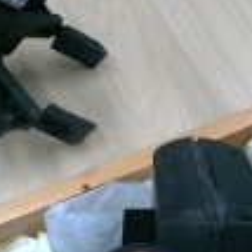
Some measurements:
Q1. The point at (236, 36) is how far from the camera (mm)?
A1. ~434 millimetres.

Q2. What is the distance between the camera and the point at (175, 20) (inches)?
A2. ~18.0 inches.

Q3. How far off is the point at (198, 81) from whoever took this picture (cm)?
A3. ~40.8 centimetres.

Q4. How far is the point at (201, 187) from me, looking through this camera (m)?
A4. ~0.092 metres.

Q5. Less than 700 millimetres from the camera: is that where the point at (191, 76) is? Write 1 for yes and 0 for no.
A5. 1

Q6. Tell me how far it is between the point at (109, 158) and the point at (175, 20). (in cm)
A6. ~15.5 centimetres.

